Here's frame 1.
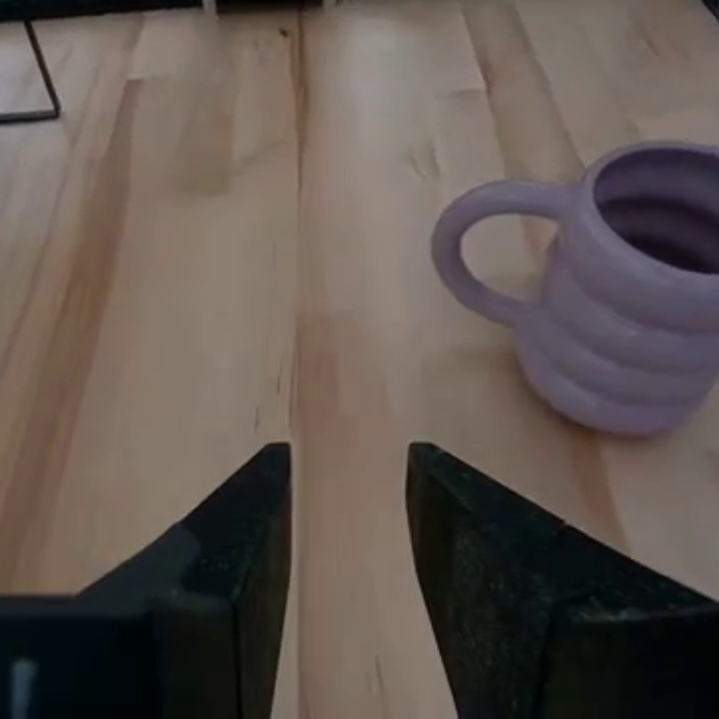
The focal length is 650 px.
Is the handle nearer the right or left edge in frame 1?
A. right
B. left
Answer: A. right
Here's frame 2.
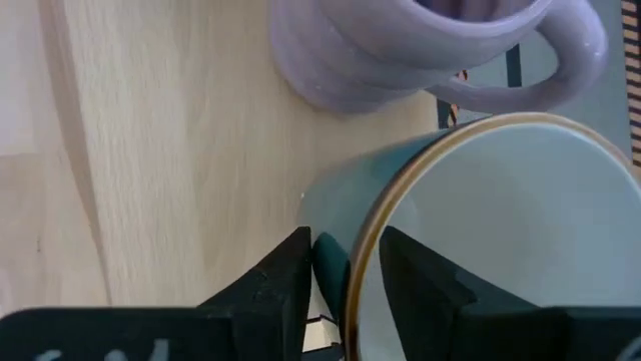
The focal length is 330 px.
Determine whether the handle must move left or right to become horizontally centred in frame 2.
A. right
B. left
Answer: B. left
